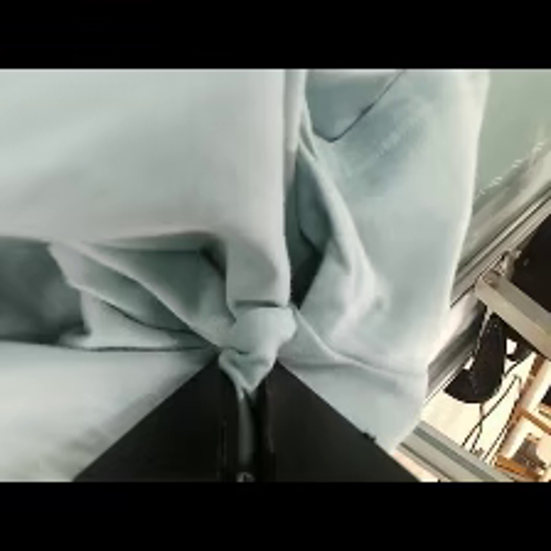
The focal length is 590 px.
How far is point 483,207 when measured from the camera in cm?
46.8

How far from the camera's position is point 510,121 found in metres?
0.423

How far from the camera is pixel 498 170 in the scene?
1.484 ft

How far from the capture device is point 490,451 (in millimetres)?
1132

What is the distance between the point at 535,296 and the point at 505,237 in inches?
2.45

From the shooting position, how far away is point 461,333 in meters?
0.593

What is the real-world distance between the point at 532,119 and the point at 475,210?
0.264ft

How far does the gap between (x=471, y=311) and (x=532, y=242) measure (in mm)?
85

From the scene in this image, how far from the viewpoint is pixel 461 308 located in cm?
53.4

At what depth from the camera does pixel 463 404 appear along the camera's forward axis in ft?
2.454

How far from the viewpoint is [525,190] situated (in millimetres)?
525

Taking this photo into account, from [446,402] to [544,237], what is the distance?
0.731 feet

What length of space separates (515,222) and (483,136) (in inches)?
6.78

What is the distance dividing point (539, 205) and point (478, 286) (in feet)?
0.409

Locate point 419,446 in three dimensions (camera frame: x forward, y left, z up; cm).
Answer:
(37.8, -10.4, -10.3)

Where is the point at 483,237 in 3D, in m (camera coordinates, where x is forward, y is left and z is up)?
(0.504, -0.193, 0.041)

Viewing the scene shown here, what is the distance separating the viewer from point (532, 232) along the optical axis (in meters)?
0.553

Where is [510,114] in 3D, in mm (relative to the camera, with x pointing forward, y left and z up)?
(416, -179, 121)
